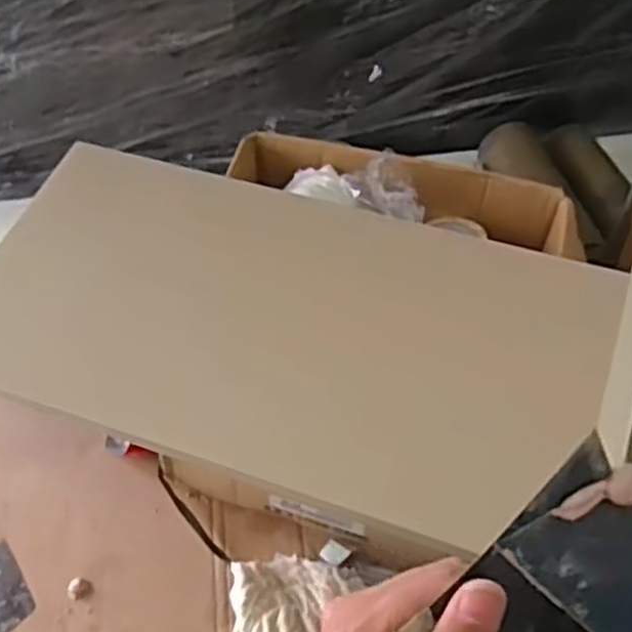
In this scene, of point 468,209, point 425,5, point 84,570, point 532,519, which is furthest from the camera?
point 425,5

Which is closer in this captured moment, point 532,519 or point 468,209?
point 532,519

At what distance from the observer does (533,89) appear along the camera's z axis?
1116 mm

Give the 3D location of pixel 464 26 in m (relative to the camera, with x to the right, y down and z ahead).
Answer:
(0.179, -0.351, 1.029)

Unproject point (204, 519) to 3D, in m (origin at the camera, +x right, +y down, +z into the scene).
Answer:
(-0.121, 0.221, 0.839)

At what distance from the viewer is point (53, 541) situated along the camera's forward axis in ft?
2.682

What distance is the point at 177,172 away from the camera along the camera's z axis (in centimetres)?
85.5

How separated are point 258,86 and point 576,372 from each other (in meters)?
0.541

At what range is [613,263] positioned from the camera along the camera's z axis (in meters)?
0.914

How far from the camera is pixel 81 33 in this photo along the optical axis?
98.3cm

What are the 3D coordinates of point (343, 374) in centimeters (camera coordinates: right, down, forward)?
(3.3, 7.1, 96.4)

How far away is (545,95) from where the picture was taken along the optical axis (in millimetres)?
1120

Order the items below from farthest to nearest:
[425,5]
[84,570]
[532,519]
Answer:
[425,5] → [84,570] → [532,519]

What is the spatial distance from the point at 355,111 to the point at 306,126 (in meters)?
0.071

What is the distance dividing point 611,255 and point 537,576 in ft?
2.258

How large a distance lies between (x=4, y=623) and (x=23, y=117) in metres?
0.649

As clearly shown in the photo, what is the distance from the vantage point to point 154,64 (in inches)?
39.84

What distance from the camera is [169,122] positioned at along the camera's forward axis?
1113 millimetres

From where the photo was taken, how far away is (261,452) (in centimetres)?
95.7

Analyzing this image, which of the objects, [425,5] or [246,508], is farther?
[425,5]

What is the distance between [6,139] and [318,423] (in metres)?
0.574

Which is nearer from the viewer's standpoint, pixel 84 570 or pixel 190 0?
pixel 84 570

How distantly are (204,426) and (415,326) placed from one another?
0.278m
